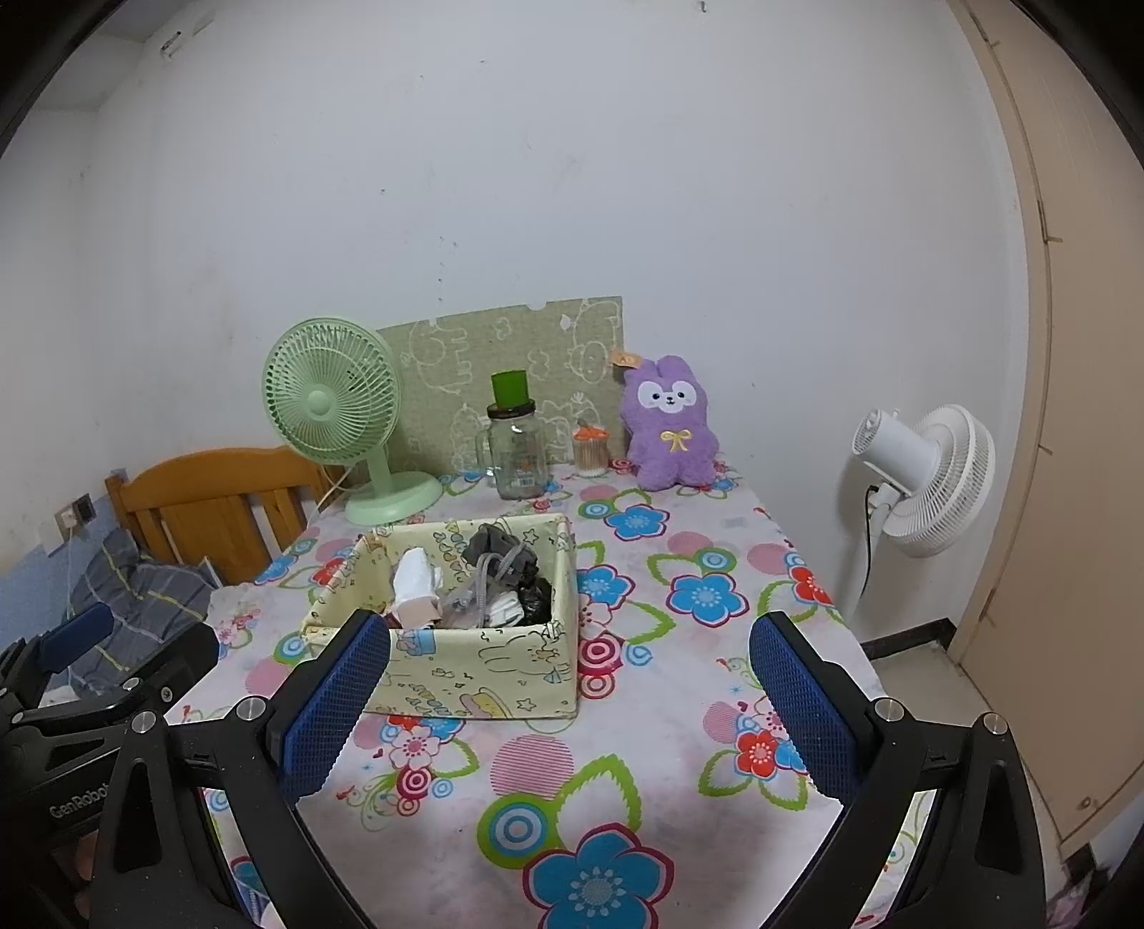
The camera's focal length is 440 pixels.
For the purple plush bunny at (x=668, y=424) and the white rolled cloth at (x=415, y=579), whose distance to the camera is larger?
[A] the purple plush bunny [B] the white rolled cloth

[A]

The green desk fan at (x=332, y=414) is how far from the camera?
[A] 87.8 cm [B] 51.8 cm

[B]

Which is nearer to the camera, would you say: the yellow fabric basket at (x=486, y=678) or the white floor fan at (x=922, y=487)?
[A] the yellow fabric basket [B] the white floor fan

[A]

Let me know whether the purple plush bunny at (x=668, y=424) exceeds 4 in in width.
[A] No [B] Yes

[B]

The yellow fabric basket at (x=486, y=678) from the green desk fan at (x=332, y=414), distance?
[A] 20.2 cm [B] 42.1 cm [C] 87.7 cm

[B]

